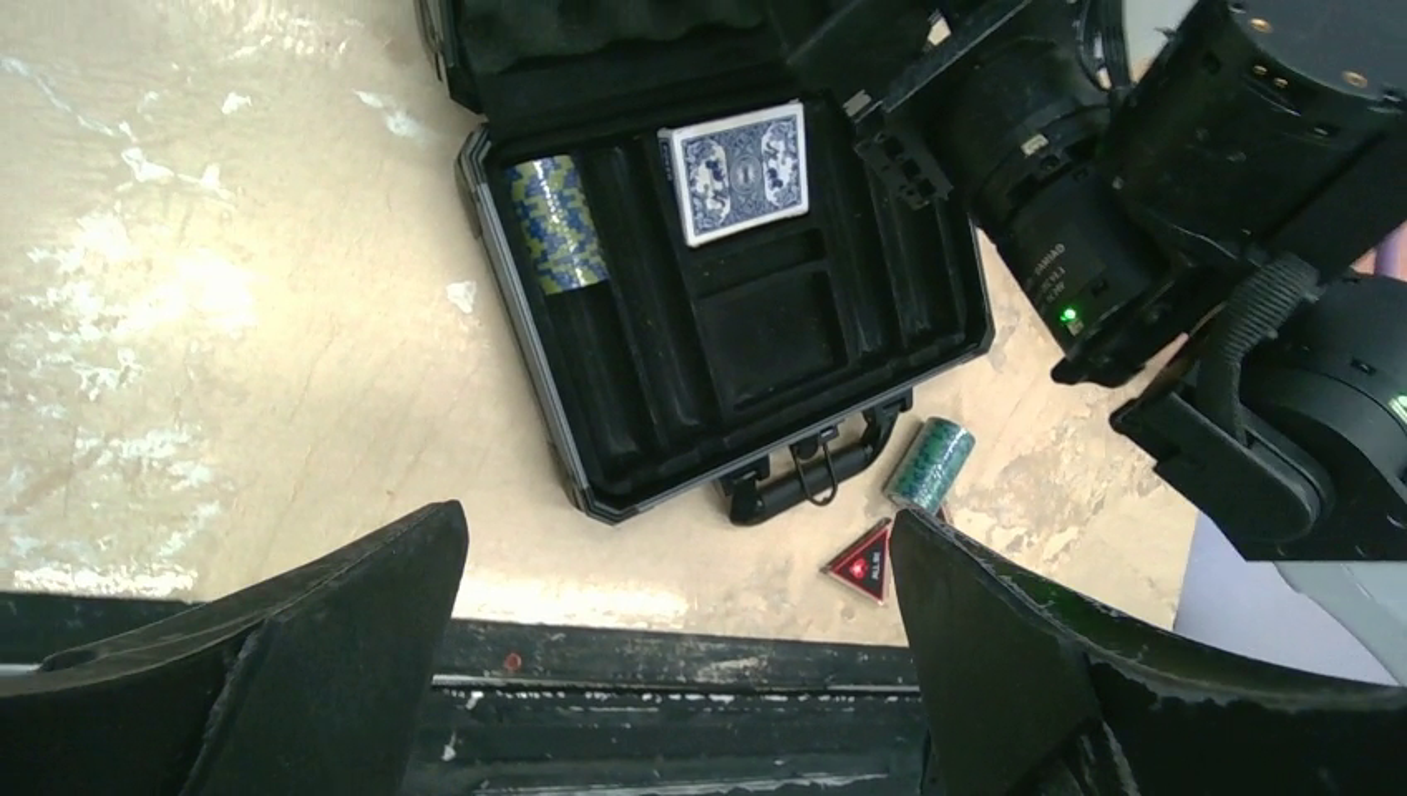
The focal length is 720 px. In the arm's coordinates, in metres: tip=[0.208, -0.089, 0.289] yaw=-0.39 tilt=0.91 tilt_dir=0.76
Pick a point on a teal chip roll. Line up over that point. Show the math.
Teal chip roll: pixel (553, 224)
Spot straight below the gripper: (460, 426)
Error right in the picture ~ 0.038 m
Error up in the picture ~ 0.105 m
Picture right, in the arm's axes = (cos(yaw), sin(yaw)) = (cos(-0.39), sin(-0.39)) = (0.925, -0.380)
Picture up, in the arm's axes = (-sin(yaw), cos(yaw)) = (0.380, 0.925)
Move = error right * picture right + error up * picture up = 0.038 * (0.925, -0.380) + 0.105 * (0.380, 0.925) = (0.075, 0.083) m
Target = tip + move = (0.208, -0.089) + (0.075, 0.083) = (0.283, -0.006) m
Length of the move = sqrt(0.075**2 + 0.083**2) = 0.112 m
Already lined up (within 0.02 m)? 0.112 >= 0.02, so no
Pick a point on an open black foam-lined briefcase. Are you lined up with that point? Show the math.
Open black foam-lined briefcase: pixel (780, 315)
Spot straight below the gripper: (460, 426)
Error right in the picture ~ 0.199 m
Error up in the picture ~ 0.069 m
Picture right, in the arm's axes = (cos(yaw), sin(yaw)) = (cos(-0.39), sin(-0.39)) = (0.925, -0.380)
Picture up, in the arm's axes = (-sin(yaw), cos(yaw)) = (0.380, 0.925)
Move = error right * picture right + error up * picture up = 0.199 * (0.925, -0.380) + 0.069 * (0.380, 0.925) = (0.210, -0.012) m
Target = tip + move = (0.208, -0.089) + (0.210, -0.012) = (0.418, -0.101) m
Length of the move = sqrt(0.210**2 + (-0.012)**2) = 0.210 m
Lined up (within 0.02 m)? 0.210 >= 0.02, so no
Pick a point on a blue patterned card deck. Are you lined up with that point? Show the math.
Blue patterned card deck: pixel (737, 169)
Spot straight below the gripper: (460, 426)
Error right in the picture ~ 0.152 m
Error up in the picture ~ 0.152 m
Picture right, in the arm's axes = (cos(yaw), sin(yaw)) = (cos(-0.39), sin(-0.39)) = (0.925, -0.380)
Picture up, in the arm's axes = (-sin(yaw), cos(yaw)) = (0.380, 0.925)
Move = error right * picture right + error up * picture up = 0.152 * (0.925, -0.380) + 0.152 * (0.380, 0.925) = (0.198, 0.083) m
Target = tip + move = (0.208, -0.089) + (0.198, 0.083) = (0.406, -0.006) m
Length of the move = sqrt(0.198**2 + 0.083**2) = 0.215 m
Lined up (within 0.02 m)? 0.215 >= 0.02, so no
